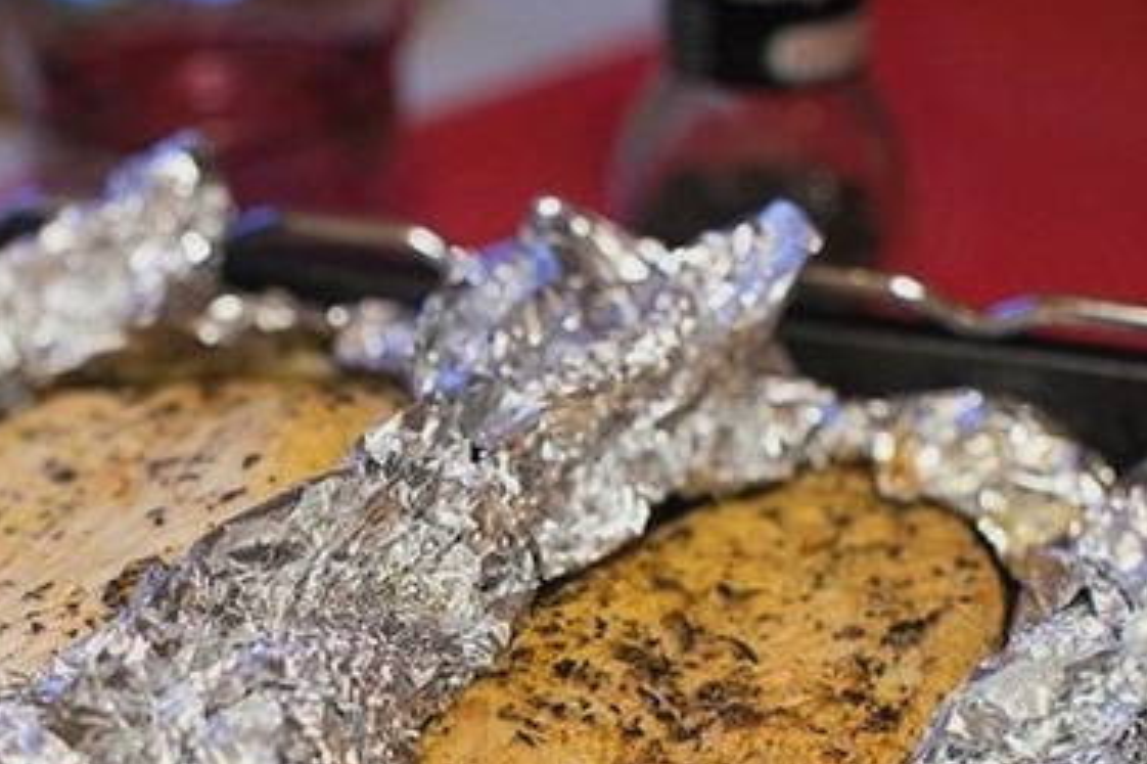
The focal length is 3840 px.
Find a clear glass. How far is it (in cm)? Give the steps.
Position in the image: (762, 161)
Edge pixels: (617, 151), (900, 170)
Apparent size = √((900 − 617)² + (170 − 151)²) = 284 px
Real size ≈ 6.4 cm
Distance = focal length × real size / apparent size = 3840 × 6.4 / 284 = 86.5 cm
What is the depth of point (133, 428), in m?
0.713
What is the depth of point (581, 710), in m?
0.649
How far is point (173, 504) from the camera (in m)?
0.680
